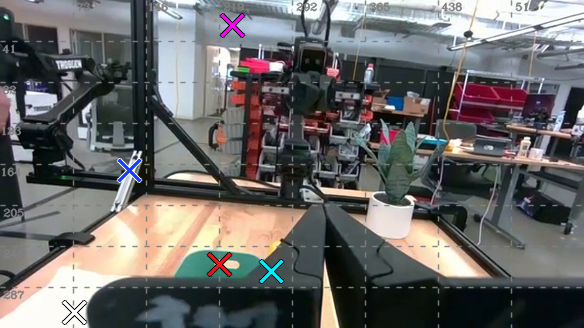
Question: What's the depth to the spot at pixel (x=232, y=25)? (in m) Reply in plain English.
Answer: From the viewpoint of this photo, the spot at pixel (x=232, y=25) is 4.80 metres away.

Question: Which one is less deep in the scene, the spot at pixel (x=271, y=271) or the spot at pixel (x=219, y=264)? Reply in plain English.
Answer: Looking at the spot at pixel (x=271, y=271) and the spot at pixel (x=219, y=264), what sits nearer the lens is the spot at pixel (x=271, y=271).

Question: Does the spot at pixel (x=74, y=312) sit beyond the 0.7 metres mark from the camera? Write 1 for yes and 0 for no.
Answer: 0

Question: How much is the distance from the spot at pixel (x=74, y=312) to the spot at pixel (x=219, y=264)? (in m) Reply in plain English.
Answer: From the spot at pixel (x=74, y=312) to the spot at pixel (x=219, y=264) it is 0.17 metres.

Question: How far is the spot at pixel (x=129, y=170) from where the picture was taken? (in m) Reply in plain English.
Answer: The spot at pixel (x=129, y=170) has a depth from the camera of 0.66 metres.

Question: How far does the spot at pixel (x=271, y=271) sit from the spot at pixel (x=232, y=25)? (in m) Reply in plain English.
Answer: The 3D distance between the spot at pixel (x=232, y=25) and the spot at pixel (x=271, y=271) comes to 5.37 metres.

